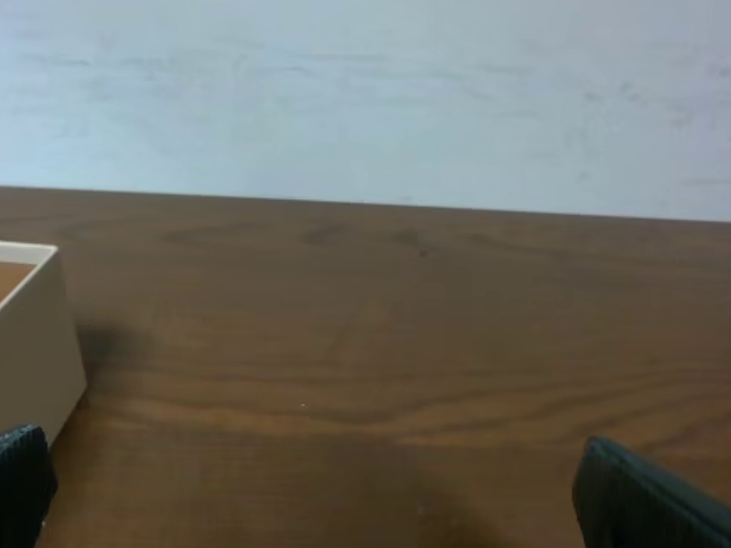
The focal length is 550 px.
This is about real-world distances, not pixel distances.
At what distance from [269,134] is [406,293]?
22.6 cm

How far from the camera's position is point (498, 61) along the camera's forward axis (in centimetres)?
53.3

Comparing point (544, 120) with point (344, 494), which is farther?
point (544, 120)

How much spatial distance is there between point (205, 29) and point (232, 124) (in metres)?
0.09

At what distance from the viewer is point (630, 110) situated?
22.31 inches

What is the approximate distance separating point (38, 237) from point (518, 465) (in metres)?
0.45

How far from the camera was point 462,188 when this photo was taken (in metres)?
0.60

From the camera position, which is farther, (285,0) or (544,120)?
(544,120)

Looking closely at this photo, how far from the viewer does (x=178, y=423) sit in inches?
12.42

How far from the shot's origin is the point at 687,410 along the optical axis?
1.234ft

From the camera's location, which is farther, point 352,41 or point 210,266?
point 352,41

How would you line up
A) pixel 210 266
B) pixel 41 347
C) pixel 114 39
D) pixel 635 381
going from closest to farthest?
pixel 41 347
pixel 635 381
pixel 210 266
pixel 114 39

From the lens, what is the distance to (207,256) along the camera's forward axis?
18.96 inches

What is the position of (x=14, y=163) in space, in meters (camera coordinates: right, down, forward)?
(-0.380, -0.121, 0.555)

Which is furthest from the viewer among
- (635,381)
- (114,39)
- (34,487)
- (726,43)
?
(726,43)

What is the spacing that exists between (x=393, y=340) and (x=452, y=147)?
0.25 metres

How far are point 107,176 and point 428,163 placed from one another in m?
0.34

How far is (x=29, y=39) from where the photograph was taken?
0.49 m

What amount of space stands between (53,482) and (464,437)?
0.27 metres

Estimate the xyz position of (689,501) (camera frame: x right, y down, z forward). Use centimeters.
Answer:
(4.1, 2.9, 7.4)

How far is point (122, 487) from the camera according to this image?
274 millimetres

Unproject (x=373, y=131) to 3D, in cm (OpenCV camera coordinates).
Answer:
(0.6, -14.4, 55.9)

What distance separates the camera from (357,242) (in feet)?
1.74
